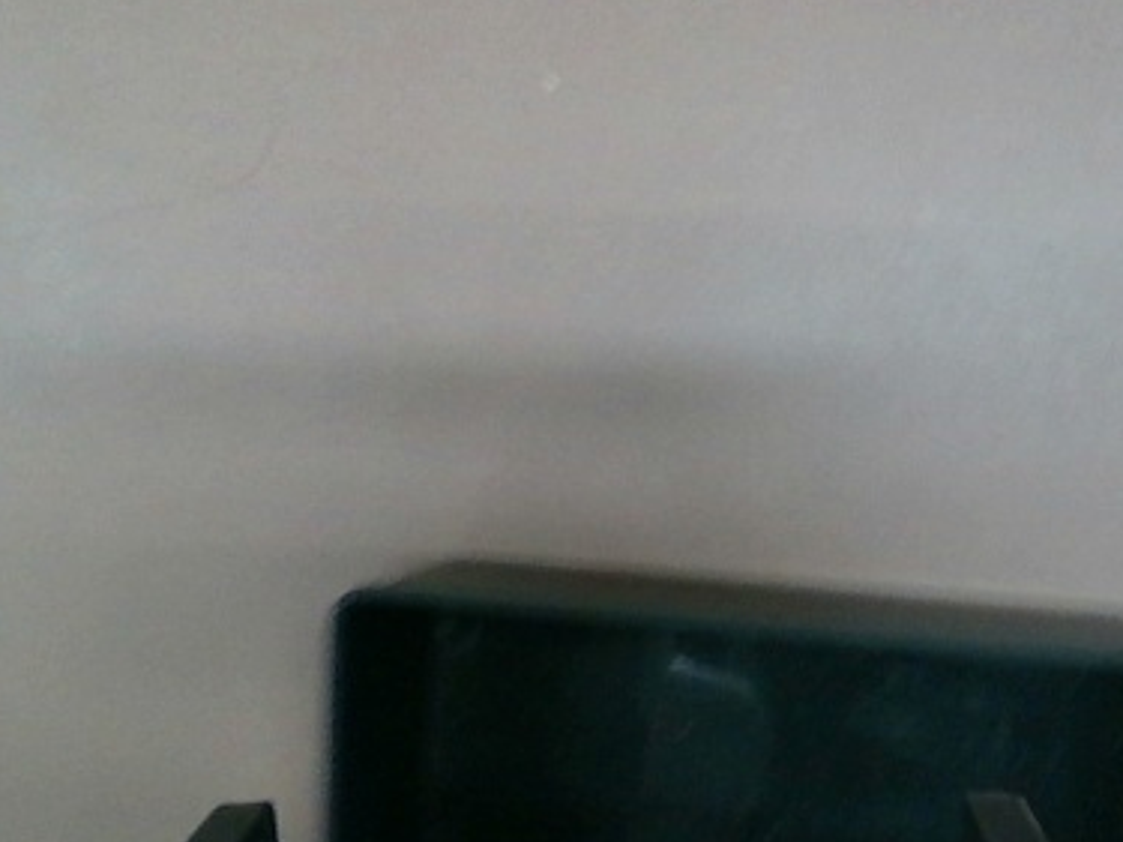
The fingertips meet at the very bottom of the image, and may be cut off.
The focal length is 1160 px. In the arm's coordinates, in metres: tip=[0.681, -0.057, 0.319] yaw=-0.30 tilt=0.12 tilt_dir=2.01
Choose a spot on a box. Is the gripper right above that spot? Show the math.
Box: pixel (783, 825)
Going straight down, the gripper lands at: (731, 512)
Gap right in the picture: about 0.021 m
Gap up in the picture: about -0.132 m
Picture right, in the arm's axes = (cos(yaw), sin(yaw)) = (cos(-0.30), sin(-0.30)) = (0.955, -0.296)
Picture up, in the arm's axes = (-sin(yaw), cos(yaw)) = (0.296, 0.955)
Move = gap right * picture right + gap up * picture up = 0.021 * (0.955, -0.296) + (-0.132) * (0.296, 0.955) = (-0.019, -0.132) m
Target = tip + move = (0.681, -0.057) + (-0.019, -0.132) = (0.662, -0.189) m
Distance to move = sqrt((-0.019)^2 + (-0.132)^2) = 0.133 m
Lined up (within 0.02 m)? 0.133 >= 0.02, so no
